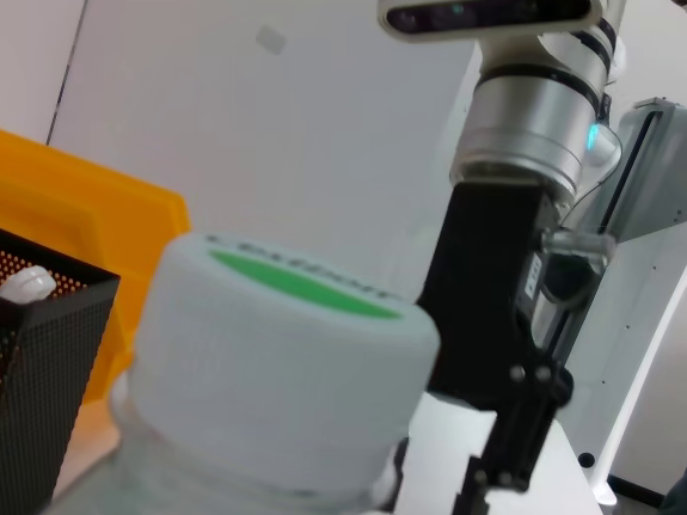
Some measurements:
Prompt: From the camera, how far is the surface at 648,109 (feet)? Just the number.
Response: 6.4

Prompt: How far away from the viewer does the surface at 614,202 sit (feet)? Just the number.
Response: 6.5

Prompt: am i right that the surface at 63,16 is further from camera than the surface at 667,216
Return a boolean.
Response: False

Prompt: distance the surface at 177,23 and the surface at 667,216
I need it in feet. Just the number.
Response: 5.1

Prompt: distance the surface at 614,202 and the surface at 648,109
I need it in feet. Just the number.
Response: 0.8

